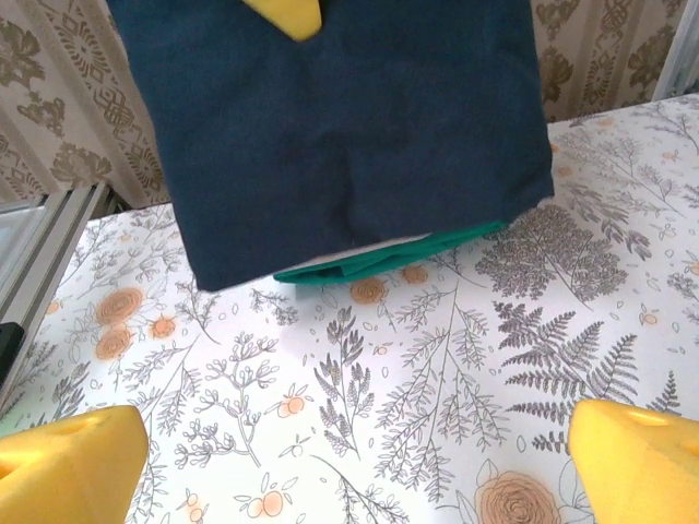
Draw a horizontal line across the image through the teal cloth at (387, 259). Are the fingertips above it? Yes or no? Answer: No
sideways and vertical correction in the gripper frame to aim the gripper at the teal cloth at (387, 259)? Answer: 2.8 centimeters right; 7.2 centimeters down
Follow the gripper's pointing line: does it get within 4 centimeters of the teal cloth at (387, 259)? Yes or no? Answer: No
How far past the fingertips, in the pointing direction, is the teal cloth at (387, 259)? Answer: ~24.3 centimeters
